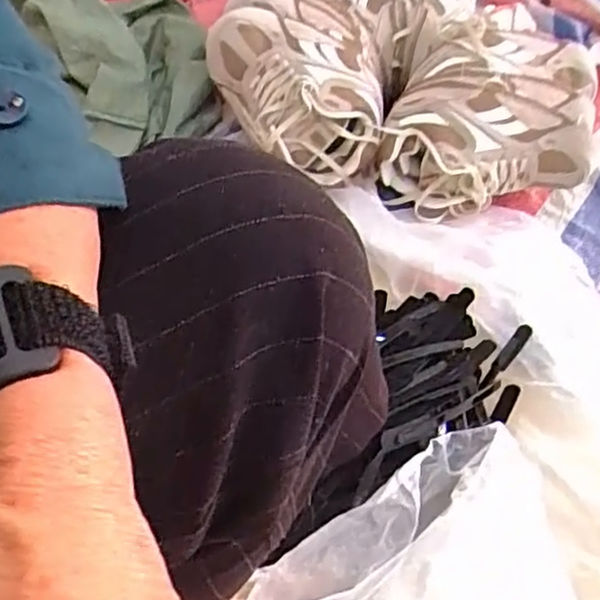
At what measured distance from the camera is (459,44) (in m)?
0.767

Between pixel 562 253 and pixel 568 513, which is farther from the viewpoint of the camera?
pixel 562 253

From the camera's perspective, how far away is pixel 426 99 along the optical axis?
2.438 feet

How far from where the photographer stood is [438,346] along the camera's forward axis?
68.2cm

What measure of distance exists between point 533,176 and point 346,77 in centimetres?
24.9

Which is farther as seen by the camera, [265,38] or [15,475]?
[265,38]

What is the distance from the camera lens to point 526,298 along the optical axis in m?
0.691

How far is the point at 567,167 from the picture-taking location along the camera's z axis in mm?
789

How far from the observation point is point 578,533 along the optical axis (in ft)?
1.887

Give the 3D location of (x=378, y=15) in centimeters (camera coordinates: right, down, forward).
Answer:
(9.8, -35.6, 83.9)

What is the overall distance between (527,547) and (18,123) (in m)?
0.470

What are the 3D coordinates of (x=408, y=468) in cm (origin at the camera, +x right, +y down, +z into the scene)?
(8.0, 12.5, 50.2)

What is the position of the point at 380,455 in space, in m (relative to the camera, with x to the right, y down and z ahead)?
(0.075, 0.144, 0.625)

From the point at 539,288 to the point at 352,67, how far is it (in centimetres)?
32.7

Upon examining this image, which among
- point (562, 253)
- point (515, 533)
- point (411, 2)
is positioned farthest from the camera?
point (411, 2)

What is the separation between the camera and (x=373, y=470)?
627 mm

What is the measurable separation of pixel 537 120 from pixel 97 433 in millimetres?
731

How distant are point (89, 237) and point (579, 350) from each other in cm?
60.5

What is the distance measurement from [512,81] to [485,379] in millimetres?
333

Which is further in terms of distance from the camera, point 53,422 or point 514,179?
point 514,179

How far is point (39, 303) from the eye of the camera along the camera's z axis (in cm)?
15.4

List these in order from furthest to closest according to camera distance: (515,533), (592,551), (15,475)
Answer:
(592,551) > (515,533) > (15,475)

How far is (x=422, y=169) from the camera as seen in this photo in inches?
31.25
